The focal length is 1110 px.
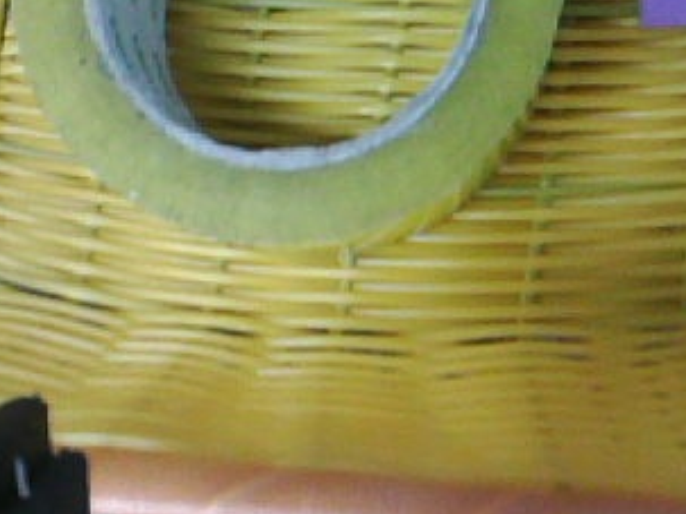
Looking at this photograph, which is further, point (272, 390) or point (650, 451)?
point (272, 390)

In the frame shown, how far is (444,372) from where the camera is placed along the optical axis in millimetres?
246

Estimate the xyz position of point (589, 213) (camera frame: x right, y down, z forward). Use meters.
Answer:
(0.057, -0.010, 0.256)

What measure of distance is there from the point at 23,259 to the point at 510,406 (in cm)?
11.8

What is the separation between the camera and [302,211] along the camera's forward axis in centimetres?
21.4

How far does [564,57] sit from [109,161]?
0.358 feet

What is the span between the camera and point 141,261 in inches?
10.37

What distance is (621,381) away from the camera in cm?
23.7

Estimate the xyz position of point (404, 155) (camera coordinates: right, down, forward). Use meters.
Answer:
(0.012, -0.020, 0.213)

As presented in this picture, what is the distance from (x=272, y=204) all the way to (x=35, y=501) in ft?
0.38

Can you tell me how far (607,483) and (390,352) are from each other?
6.5cm

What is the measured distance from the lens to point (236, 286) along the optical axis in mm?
261

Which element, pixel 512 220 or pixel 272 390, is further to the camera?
pixel 512 220

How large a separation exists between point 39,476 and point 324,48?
17.4 centimetres

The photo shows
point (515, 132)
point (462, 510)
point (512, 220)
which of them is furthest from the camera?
point (512, 220)

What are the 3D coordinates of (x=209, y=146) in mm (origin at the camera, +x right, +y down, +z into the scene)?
(-26, -22, 217)

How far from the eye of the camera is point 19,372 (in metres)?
0.23

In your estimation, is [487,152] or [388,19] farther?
[388,19]

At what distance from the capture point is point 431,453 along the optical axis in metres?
0.21

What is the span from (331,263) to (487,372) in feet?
0.15

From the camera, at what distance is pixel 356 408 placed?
231 millimetres

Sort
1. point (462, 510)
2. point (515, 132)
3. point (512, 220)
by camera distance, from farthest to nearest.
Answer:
point (512, 220), point (515, 132), point (462, 510)

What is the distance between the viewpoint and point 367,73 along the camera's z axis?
0.26 meters
